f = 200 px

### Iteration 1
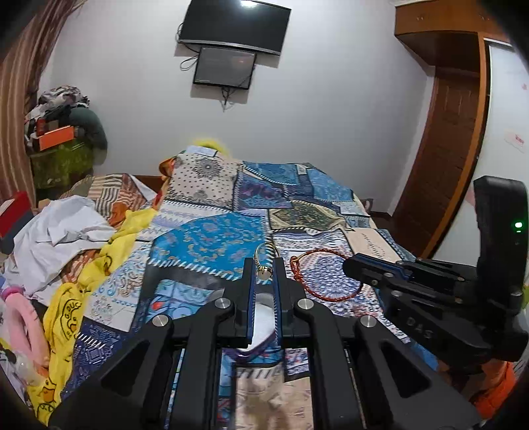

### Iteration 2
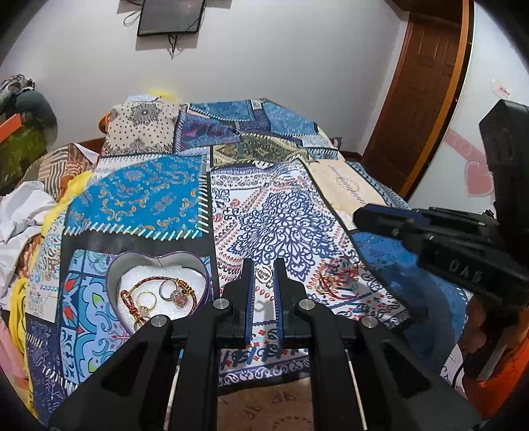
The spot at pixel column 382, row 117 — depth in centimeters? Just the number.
175.1
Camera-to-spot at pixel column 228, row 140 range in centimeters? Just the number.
49.4
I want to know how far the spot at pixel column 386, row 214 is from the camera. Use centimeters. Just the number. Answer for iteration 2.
12.6
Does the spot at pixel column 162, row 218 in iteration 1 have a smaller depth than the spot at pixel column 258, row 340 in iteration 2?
no
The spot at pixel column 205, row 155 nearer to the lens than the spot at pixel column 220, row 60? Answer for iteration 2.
yes
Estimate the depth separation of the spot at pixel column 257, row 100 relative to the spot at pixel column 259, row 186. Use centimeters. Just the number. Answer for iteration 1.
57.5
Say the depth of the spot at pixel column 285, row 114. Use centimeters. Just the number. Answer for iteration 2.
75.5
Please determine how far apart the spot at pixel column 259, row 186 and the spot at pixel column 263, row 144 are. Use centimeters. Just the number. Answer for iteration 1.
89.1
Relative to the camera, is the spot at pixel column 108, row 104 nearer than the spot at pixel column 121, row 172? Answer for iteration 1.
yes
